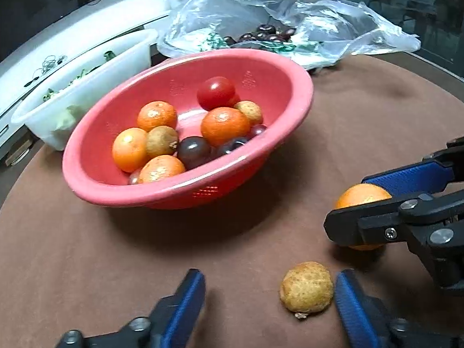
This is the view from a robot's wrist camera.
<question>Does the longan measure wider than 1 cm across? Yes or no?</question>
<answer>yes</answer>
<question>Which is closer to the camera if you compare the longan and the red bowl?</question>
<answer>For the longan versus the red bowl, closer to the camera is the longan.</answer>
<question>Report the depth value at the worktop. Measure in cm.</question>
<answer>The worktop sits 14.6 cm from the camera.</answer>
